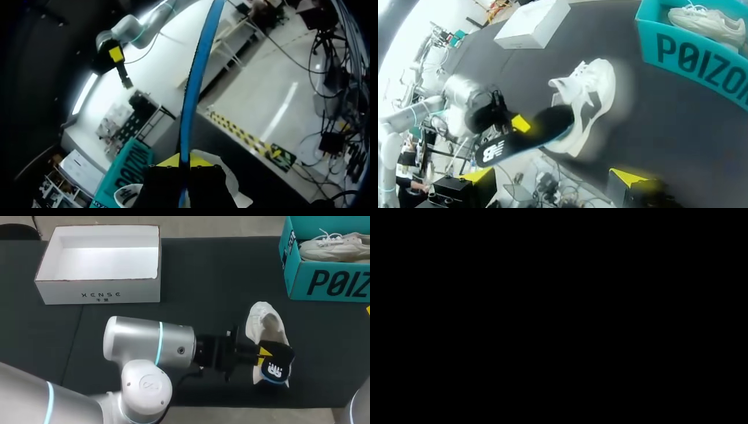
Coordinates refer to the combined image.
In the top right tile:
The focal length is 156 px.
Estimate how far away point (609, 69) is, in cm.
39.0
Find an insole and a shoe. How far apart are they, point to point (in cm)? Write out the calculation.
Insole: at (526, 140), depth ≈ 31.4 cm
Shoe: at (585, 104), depth ≈ 36.0 cm
Difference in the image plane ≈ 14.9 cm
Depth difference = 36.0 − 31.4 = 4.6 cm
Distance = √(difference in the image plane² + depth difference²) = √(14.9² + 4.6²) = 15.6 cm
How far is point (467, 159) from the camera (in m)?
1.984
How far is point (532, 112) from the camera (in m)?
0.553
